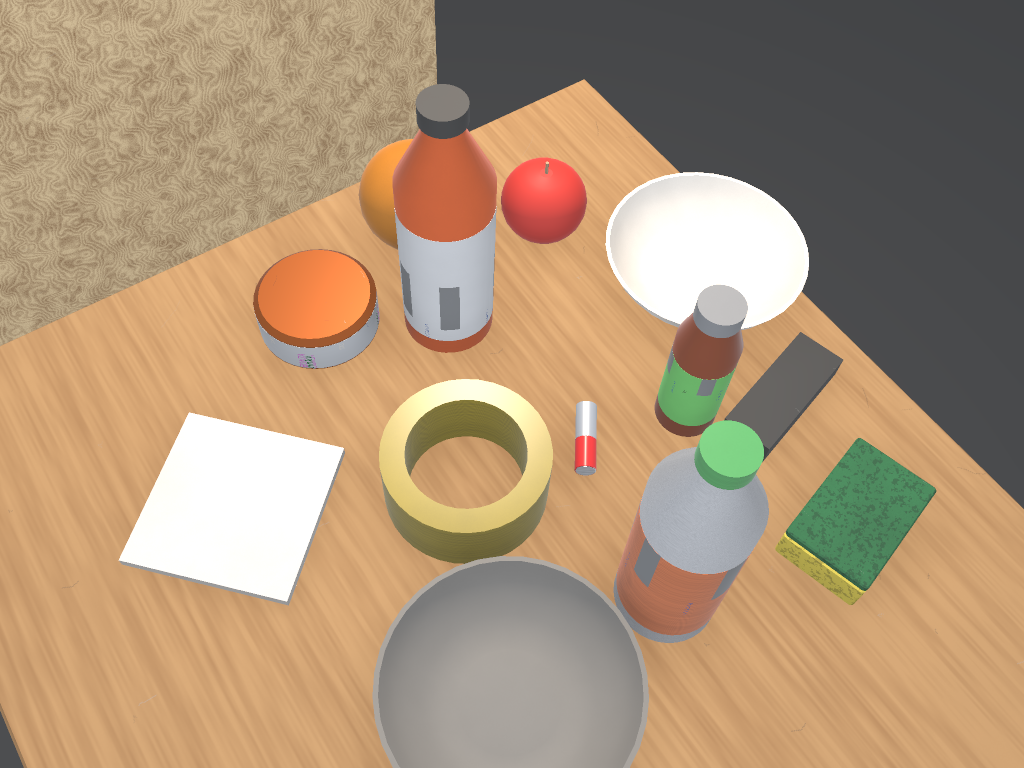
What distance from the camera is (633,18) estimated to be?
1.95 metres

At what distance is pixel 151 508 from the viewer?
0.64 m

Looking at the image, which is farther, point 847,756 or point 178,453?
point 178,453

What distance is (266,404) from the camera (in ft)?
2.26

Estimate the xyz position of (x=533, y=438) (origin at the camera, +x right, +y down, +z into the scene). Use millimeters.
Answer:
(13, 34, 627)

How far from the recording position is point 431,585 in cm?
58.4

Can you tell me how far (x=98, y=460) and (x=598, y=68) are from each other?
1.44 meters

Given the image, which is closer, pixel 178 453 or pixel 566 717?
pixel 566 717

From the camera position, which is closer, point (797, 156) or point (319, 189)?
point (319, 189)

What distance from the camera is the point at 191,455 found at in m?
0.66

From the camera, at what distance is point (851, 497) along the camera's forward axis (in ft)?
2.07

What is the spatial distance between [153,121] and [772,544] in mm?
707

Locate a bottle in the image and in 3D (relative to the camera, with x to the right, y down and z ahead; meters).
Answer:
(445, 225), at (-0.040, -0.095, 0.600)

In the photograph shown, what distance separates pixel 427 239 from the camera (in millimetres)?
613

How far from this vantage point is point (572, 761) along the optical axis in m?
0.56

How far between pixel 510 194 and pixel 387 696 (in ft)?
1.20

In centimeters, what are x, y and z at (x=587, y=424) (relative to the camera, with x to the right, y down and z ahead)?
(5.0, 2.7, 67.2)

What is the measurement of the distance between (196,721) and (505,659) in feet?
0.59
